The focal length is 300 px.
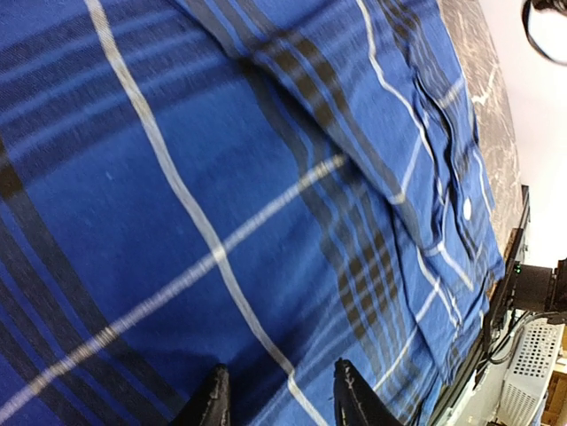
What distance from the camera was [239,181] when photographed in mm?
92

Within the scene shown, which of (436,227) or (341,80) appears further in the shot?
(436,227)

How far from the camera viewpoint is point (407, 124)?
12.6 centimetres

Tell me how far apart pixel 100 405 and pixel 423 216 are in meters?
0.15

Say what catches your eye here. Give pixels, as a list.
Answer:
- white button [467, 208]

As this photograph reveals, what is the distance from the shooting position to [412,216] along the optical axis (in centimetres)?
13.3

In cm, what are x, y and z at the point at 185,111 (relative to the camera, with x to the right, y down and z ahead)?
(-2.6, -2.9, 8.2)

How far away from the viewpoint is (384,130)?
11.6cm

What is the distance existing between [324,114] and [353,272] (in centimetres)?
6.5

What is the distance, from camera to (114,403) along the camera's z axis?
0.231 ft

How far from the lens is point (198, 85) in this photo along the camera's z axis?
0.273 ft

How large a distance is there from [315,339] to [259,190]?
62 mm

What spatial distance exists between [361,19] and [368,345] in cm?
15.0

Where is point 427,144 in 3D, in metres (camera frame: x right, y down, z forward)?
(0.077, -0.035, 0.138)

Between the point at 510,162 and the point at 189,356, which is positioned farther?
the point at 510,162

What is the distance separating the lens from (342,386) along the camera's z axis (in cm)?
7.9

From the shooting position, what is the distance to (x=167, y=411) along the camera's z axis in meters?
0.08

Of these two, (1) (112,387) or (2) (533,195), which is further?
(2) (533,195)
